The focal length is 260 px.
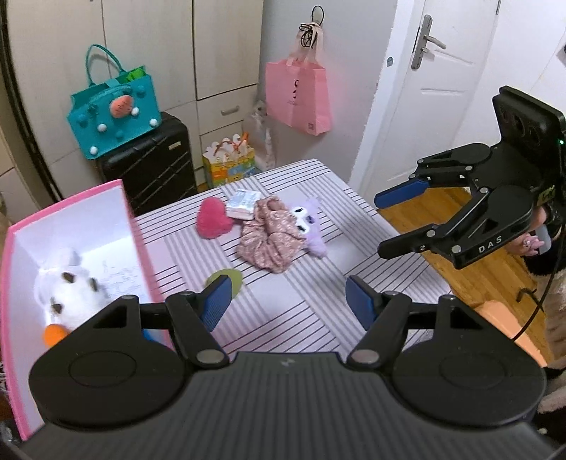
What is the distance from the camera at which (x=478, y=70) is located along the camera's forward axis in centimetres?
99.0

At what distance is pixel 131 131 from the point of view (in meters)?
0.729

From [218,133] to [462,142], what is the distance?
4.795ft

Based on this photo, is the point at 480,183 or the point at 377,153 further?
the point at 377,153

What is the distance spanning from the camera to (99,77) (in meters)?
0.650

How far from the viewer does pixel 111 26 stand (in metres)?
0.559

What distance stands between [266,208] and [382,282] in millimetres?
202

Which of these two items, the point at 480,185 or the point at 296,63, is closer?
the point at 480,185

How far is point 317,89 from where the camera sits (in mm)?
853

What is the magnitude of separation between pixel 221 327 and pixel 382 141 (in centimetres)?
92.8

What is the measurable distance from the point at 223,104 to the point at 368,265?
1.069 metres

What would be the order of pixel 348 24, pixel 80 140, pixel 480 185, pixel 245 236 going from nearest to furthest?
pixel 480 185, pixel 245 236, pixel 80 140, pixel 348 24

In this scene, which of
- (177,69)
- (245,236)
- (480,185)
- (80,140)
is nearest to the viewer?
(480,185)

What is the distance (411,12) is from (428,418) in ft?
3.073

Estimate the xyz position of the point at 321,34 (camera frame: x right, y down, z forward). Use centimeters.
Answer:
(12.7, -66.8, 78.6)

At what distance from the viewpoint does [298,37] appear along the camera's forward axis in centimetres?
83.2

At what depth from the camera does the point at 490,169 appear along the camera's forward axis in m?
0.183

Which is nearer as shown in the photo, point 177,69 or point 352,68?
point 352,68

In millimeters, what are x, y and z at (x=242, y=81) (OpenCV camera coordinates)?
(-206, -657, 1135)

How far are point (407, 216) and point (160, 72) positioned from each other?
143.2cm

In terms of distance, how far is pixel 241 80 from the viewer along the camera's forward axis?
1124mm

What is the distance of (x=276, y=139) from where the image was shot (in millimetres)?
1303

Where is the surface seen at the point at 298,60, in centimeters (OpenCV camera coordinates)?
(4.7, -62.0, 90.4)
